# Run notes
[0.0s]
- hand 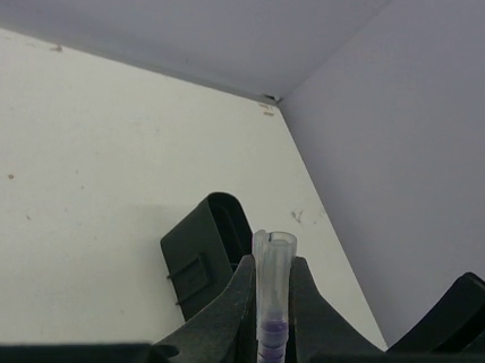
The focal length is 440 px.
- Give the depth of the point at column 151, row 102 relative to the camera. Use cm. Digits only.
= 67.7
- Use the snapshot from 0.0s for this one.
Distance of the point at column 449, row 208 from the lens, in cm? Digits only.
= 71.6
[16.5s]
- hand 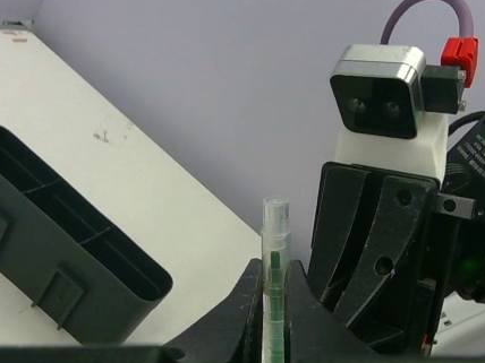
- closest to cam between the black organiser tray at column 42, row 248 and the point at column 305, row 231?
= black organiser tray at column 42, row 248
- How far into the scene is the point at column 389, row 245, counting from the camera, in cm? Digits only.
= 19.2
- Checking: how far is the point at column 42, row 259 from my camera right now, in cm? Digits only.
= 42.8
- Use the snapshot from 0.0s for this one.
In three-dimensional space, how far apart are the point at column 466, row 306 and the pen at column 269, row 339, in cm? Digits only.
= 10.2
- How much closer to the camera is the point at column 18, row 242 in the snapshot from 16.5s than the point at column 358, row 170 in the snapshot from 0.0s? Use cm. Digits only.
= 41.3
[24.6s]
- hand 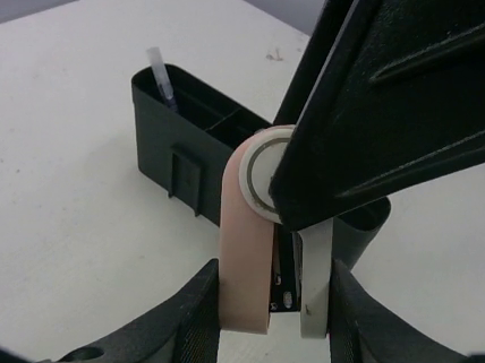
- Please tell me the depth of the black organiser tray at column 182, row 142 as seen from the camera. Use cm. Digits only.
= 37.9
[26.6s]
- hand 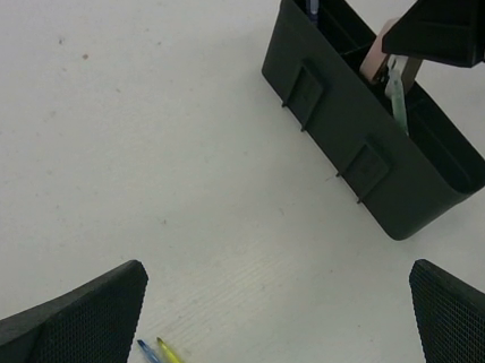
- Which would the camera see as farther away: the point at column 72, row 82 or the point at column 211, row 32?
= point at column 211, row 32
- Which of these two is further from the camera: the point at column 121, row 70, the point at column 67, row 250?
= point at column 121, row 70
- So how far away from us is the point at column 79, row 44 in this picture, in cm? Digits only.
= 44.3
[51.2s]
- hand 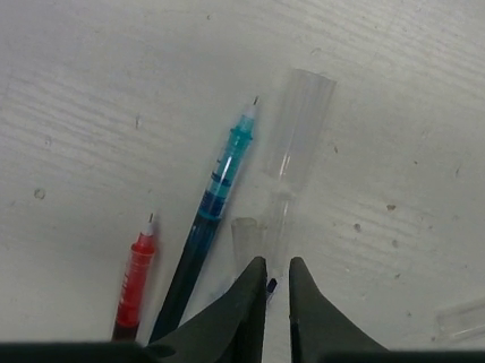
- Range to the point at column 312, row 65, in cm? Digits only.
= 16.0
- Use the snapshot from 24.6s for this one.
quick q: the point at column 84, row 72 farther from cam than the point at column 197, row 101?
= yes
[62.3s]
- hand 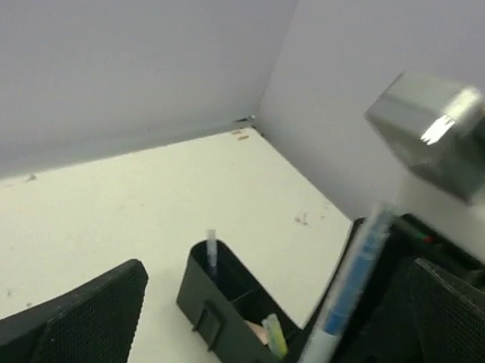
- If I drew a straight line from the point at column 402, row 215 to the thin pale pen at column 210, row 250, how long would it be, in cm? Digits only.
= 37.4
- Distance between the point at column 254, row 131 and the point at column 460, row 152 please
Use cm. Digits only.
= 81.8
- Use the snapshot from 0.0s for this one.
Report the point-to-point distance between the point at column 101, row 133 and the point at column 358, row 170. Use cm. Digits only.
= 48.2
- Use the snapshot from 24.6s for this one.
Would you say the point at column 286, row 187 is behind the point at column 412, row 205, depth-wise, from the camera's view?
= no
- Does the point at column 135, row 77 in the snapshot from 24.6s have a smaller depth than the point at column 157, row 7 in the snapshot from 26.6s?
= yes
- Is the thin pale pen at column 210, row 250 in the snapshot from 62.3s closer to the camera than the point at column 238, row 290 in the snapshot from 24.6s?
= no
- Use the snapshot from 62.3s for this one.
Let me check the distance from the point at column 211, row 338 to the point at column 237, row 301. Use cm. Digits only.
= 7.4
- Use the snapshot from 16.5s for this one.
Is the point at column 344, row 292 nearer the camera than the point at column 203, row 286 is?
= yes
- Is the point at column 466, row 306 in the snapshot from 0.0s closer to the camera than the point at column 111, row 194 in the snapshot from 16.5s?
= yes
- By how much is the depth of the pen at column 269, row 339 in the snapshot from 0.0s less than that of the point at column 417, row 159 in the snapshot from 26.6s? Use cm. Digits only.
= 18.8
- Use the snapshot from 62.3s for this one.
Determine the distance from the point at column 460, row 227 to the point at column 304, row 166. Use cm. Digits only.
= 78.2
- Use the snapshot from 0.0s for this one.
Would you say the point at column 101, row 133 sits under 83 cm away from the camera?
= yes
